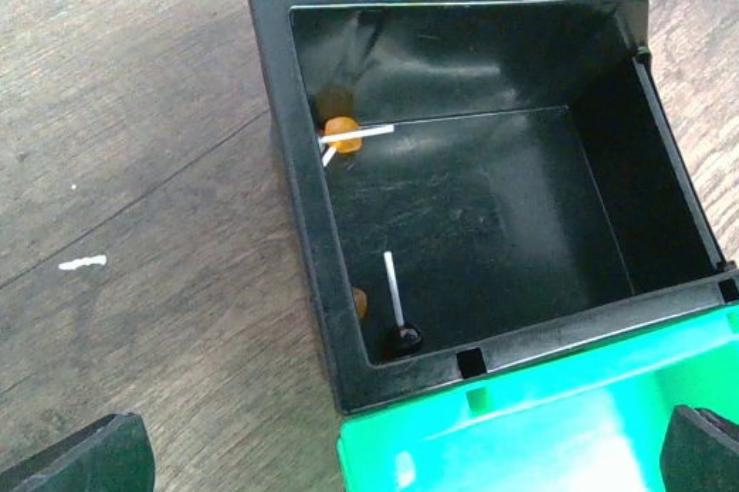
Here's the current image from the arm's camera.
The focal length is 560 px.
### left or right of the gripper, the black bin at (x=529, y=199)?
right

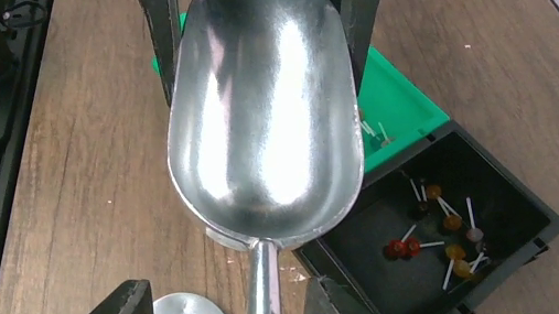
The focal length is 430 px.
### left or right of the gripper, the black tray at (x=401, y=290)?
right

